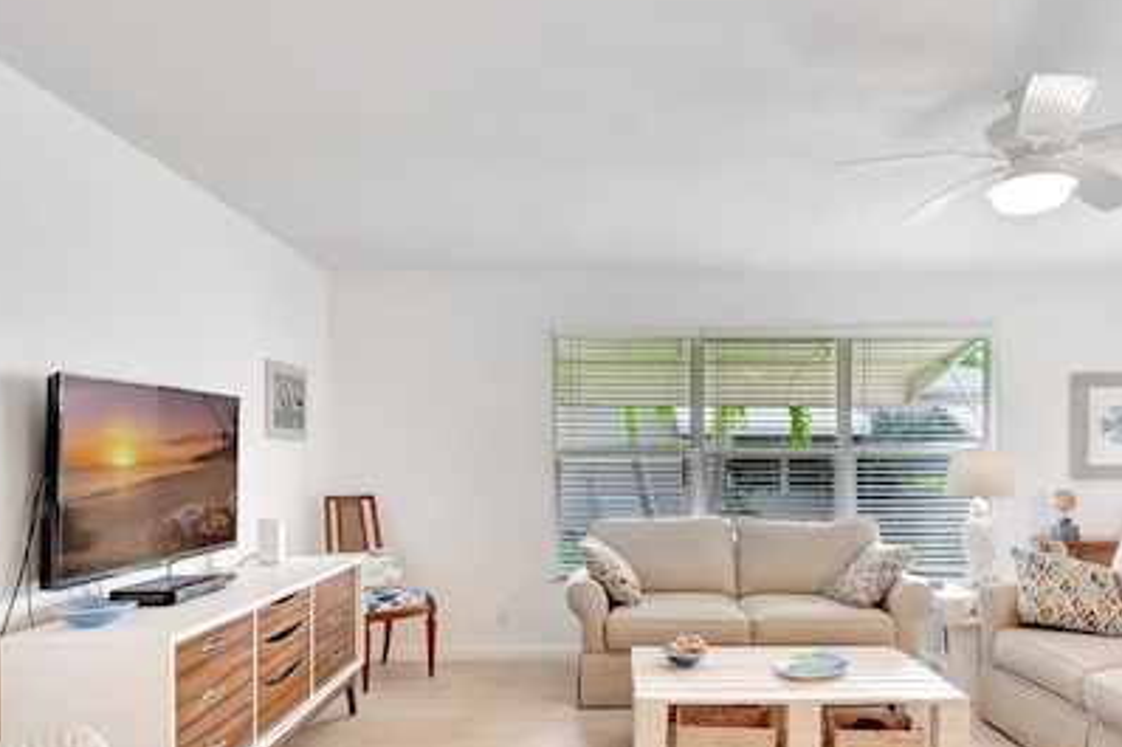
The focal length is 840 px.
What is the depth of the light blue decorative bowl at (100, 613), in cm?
250.4
